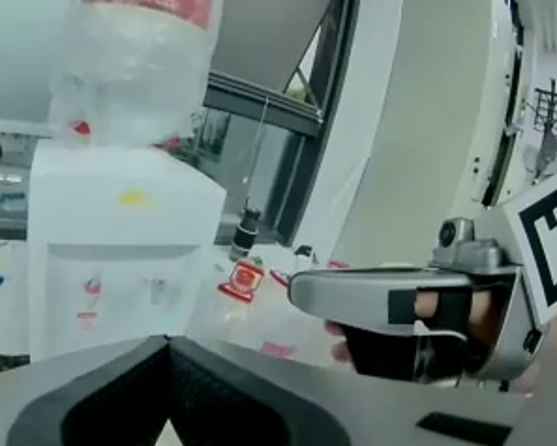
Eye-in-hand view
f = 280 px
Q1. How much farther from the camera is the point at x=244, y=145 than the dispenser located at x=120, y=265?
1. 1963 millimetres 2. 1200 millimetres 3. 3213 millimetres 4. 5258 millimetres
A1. 2

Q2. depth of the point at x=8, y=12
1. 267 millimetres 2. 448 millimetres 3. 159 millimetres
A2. 2

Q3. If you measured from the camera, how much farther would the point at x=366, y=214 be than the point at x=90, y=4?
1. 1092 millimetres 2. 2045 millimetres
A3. 1

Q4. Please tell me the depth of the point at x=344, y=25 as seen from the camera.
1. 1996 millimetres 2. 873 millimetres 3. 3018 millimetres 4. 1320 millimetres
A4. 4

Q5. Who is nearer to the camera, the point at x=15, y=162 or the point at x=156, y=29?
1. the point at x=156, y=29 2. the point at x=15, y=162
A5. 1

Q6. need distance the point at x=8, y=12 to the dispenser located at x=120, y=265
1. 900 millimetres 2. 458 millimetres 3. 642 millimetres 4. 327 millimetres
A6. 1

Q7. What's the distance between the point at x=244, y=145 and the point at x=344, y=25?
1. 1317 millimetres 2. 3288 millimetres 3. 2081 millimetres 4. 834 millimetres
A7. 4

